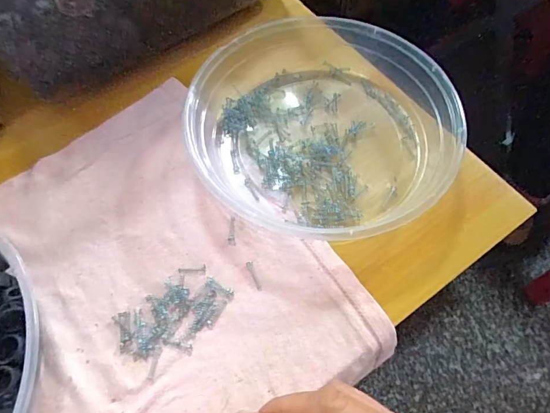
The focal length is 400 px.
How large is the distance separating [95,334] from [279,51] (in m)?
0.284

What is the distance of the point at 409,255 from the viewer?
28.3 cm

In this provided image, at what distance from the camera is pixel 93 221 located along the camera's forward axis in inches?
11.74

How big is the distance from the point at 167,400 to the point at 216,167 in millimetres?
166

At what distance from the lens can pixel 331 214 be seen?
0.293 meters

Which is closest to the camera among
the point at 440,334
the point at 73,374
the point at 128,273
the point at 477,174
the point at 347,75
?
the point at 73,374

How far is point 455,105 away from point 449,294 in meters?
0.612

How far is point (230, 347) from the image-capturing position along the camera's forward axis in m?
0.256

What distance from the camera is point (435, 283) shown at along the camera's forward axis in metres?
0.273

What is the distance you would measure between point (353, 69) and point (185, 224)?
0.682ft

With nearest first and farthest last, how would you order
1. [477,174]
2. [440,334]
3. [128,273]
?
[128,273] → [477,174] → [440,334]

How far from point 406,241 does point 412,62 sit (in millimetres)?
149

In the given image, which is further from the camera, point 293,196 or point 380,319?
point 293,196

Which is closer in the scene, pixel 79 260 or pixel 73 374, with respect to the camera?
pixel 73 374

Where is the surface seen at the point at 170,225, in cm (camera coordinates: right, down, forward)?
(-7.8, 1.4, 29.6)

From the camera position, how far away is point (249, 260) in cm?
28.2

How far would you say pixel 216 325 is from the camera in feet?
0.861

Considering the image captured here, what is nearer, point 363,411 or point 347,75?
point 363,411

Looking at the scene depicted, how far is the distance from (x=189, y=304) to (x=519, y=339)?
2.493 ft

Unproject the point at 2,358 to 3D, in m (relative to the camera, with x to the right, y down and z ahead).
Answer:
(-0.162, 0.091, 0.239)

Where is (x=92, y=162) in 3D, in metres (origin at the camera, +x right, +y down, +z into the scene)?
(-0.147, -0.036, 0.321)

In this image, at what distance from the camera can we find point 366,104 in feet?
1.131

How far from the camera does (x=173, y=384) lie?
0.247m
